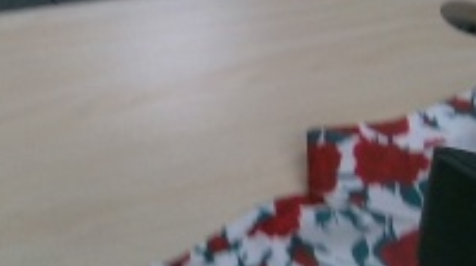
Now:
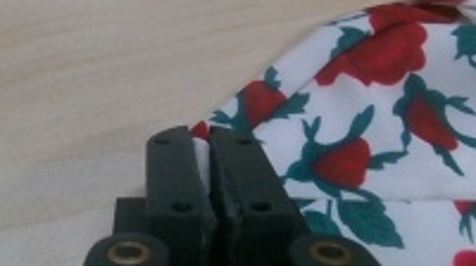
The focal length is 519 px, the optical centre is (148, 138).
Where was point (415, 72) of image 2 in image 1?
[295, 231]
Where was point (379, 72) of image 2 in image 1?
[277, 231]
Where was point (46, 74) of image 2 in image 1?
[119, 228]
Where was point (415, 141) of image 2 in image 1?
[295, 265]
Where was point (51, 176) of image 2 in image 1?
out of view
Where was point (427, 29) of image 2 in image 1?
[301, 210]
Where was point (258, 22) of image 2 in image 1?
[223, 202]
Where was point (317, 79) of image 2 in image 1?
[246, 233]
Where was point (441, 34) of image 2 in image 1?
[308, 213]
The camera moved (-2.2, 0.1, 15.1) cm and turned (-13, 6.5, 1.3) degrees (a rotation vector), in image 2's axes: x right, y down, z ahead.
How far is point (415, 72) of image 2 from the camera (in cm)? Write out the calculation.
Same point in image 1: (295, 231)
Lens distortion: small
Corrected for the turn = (295, 231) rotated by (13, -6.5, -1.3) degrees = (232, 109)
Disparity in x = 232 − 415 = -183 px
Pixels from centre = 232 − 148 = 84 px
Depth = (focal length × move right − pixels from centre × move ahead) / disparity = (519 × (-2.2) − 84 × 15.1) / (-183) = (-1141.8 − 1268.4) / (-183) = -2410.2 / (-183) = 13.2 cm
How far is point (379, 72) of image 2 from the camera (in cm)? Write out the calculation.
Same point in image 1: (277, 231)
Lens distortion: small
Corrected for the turn = (277, 231) rotated by (13, -6.5, -1.3) degrees = (215, 109)
Disparity in x = 215 − 379 = -164 px
Pixels from centre = 215 − 148 = 67 px
Depth = (focal length × move right − pixels from centre × move ahead) / disparity = (519 × (-2.2) − 67 × 15.1) / (-164) = (-1141.8 − 1011.7) / (-164) = -2153.5 / (-164) = 13.1 cm
